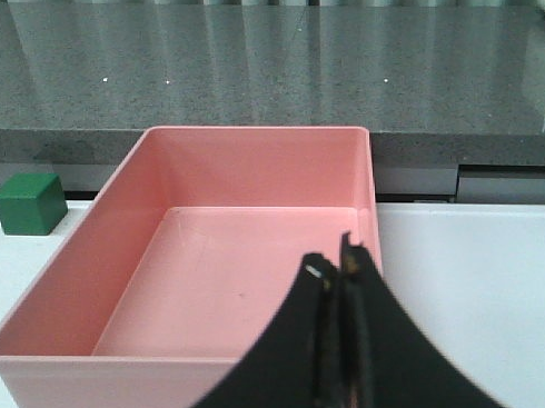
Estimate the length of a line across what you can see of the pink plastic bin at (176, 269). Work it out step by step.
Real size ~ 37.6 cm
Edges: (9, 388), (356, 127)
Size in the image = sqrt((356 - 9)**2 + (388 - 127)**2) = 434 px
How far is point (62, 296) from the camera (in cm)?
40.4
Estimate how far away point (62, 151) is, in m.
0.624
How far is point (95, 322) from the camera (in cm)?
45.1
